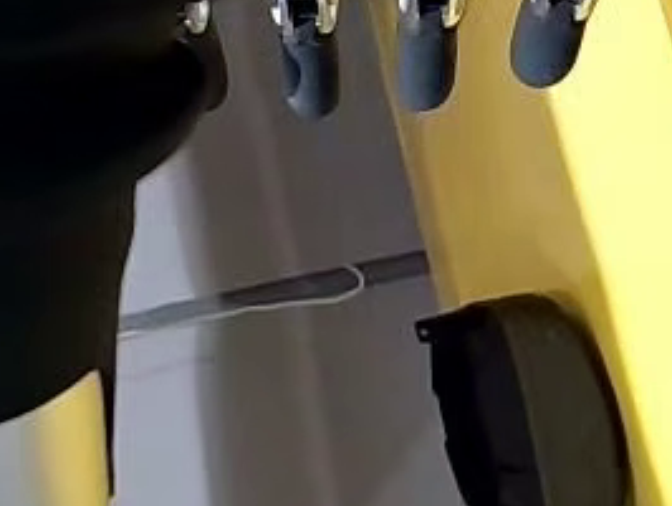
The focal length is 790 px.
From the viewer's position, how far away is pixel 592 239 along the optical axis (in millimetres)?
332

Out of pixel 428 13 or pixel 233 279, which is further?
pixel 233 279

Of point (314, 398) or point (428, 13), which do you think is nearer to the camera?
point (428, 13)

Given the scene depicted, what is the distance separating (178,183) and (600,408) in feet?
1.920

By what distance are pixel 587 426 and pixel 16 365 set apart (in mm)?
322

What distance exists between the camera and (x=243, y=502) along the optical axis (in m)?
0.821

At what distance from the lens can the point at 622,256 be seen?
308 mm

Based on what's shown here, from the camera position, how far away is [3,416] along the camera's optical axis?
6.5 cm

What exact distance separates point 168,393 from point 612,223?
24.06 inches

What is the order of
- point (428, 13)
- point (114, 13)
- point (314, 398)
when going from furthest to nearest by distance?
1. point (314, 398)
2. point (428, 13)
3. point (114, 13)

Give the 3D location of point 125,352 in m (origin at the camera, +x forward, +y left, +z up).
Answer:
(0.837, 0.215, -0.102)

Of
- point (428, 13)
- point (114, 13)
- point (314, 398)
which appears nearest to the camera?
point (114, 13)

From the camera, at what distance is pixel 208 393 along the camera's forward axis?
0.830m

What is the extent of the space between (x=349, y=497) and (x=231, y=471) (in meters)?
0.123

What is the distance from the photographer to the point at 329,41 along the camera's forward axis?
176 millimetres

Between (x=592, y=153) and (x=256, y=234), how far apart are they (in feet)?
1.814

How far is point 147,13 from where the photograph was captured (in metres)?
0.056

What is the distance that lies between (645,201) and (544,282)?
4.92 inches

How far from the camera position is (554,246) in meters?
0.377

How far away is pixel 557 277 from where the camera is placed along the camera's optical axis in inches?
15.07

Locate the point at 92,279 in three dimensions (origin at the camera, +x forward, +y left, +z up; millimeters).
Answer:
(63, 19, -2)

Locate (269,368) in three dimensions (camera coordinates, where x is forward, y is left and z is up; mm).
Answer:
(827, 68, -117)
